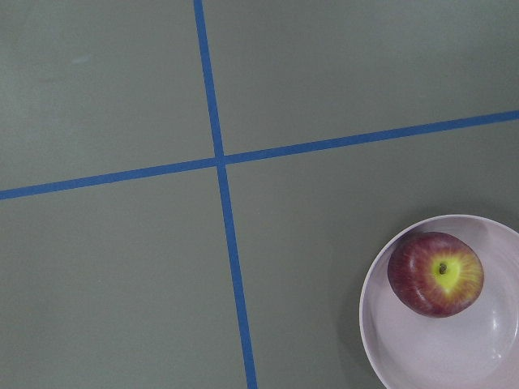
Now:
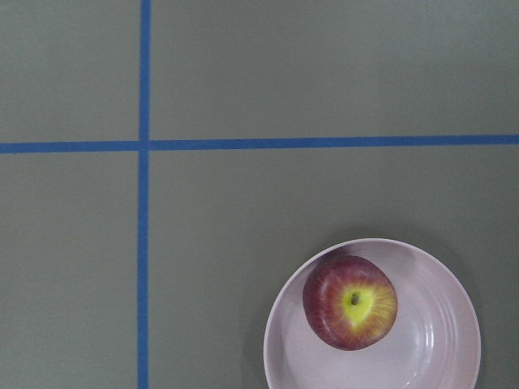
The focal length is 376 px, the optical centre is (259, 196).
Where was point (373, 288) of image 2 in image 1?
[458, 256]
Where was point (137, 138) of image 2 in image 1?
[213, 155]
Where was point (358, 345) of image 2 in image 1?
[454, 309]
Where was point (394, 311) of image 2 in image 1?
[481, 274]
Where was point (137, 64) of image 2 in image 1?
[205, 91]
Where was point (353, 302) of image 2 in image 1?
[441, 272]
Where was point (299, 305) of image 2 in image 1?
[384, 285]
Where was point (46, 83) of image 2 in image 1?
[129, 119]
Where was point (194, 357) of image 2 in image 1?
[293, 348]
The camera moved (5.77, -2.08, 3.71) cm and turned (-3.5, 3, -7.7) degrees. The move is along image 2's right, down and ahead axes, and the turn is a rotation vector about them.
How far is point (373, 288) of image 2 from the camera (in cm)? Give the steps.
In image 1: (458, 256)
Lens distortion: small
With the camera's turn undone = (458, 256) rotated by (3.5, -3, 7.7) degrees = (424, 255)
Parallax in x = 424 - 373 = 51 px
Pixels from centre = 424 - 259 = 165 px
Depth = (focal length × move right - pixels from centre × move ahead) / parallax = (376 × 5.77 - 165 × 3.71) / 51 = (2169.52 - 612.15) / 51 = 1557.37 / 51 = 30.5 cm
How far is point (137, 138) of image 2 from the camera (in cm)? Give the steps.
In image 1: (213, 155)
Lens distortion: small
With the camera's turn undone = (213, 155) rotated by (3.5, -3, 7.7) degrees = (200, 124)
Parallax in x = 200 - 137 = 63 px
Pixels from centre = 200 - 259 = -59 px
Depth = (focal length × move right - pixels from centre × move ahead) / parallax = (376 × 5.77 - (-59) × 3.71) / 63 = (2169.52 - (-218.89)) / 63 = 2388.41 / 63 = 37.9 cm
